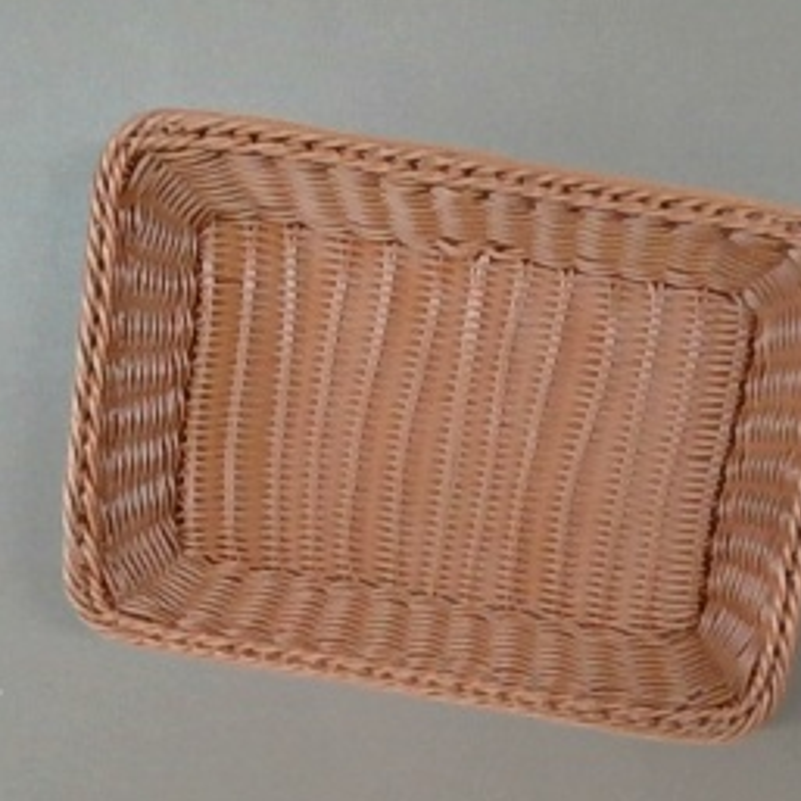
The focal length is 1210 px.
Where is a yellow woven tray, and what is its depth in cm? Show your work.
Pixel: (441, 422)
Endpoints: (401, 688), (493, 160)
Size in pixels = sqrt((493 - 401)^2 + (688 - 160)^2) = 536 px
Physical size: about 24.2 cm
Distance = focal length * physical size / size in pixels = 1210 * 24.2 / 536 = 54.6 cm
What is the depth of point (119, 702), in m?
0.641
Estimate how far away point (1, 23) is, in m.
0.581
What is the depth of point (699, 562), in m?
0.610
